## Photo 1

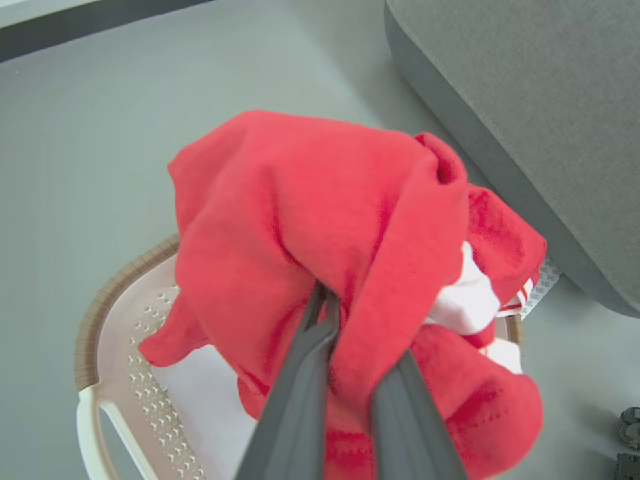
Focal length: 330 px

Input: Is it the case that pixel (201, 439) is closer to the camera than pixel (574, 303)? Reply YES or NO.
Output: YES
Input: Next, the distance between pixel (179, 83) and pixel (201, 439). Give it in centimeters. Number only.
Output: 44.2
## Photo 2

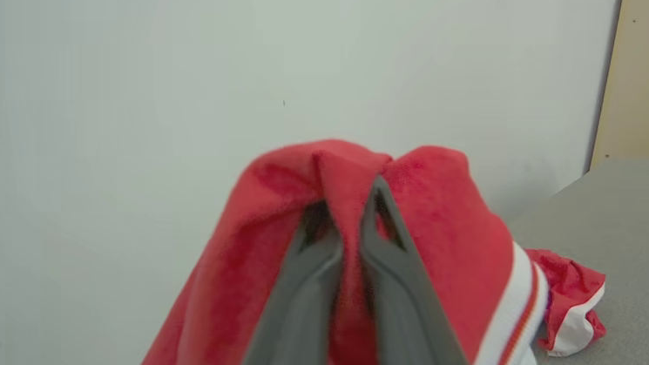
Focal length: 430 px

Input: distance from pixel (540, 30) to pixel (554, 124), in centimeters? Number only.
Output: 35.7
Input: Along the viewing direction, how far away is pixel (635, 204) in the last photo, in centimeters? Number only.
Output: 81.1
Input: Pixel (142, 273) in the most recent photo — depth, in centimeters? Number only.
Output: 59.8
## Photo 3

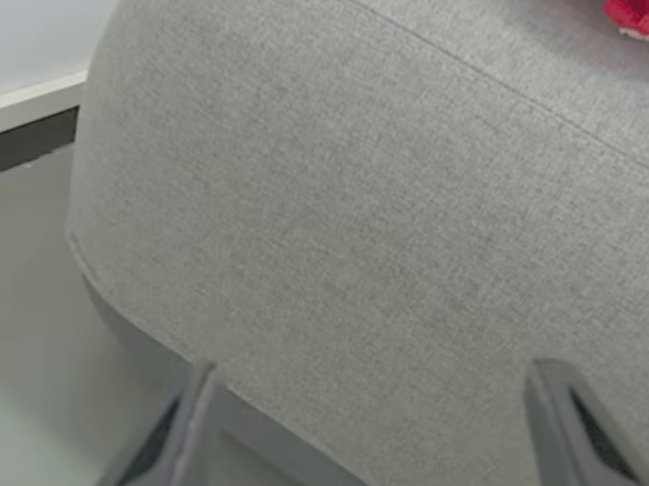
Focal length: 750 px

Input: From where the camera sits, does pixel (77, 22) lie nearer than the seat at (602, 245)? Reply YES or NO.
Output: NO
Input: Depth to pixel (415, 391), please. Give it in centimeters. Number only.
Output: 35.6
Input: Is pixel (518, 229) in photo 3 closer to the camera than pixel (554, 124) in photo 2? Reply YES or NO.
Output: YES
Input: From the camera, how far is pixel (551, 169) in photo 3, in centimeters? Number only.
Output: 31.2
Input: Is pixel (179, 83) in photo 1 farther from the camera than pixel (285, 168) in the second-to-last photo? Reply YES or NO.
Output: YES
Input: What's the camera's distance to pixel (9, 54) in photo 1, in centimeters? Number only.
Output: 41.8
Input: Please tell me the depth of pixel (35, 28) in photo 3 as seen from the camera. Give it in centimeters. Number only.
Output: 63.7
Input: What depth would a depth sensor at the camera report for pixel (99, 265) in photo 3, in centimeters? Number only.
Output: 44.1
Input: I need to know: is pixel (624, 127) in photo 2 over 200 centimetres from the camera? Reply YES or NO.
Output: NO
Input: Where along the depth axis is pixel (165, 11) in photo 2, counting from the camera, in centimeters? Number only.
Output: 51.9
